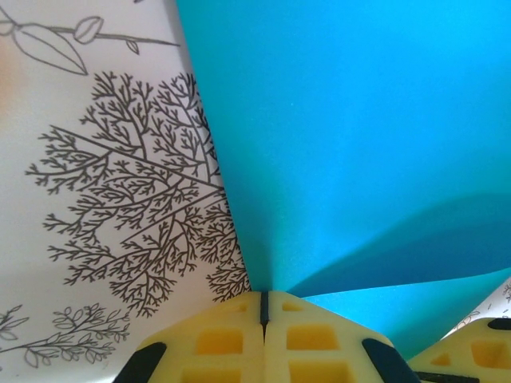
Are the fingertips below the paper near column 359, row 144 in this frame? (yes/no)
yes
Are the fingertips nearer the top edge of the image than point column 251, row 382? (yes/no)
yes
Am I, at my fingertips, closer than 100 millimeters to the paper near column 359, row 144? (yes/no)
yes
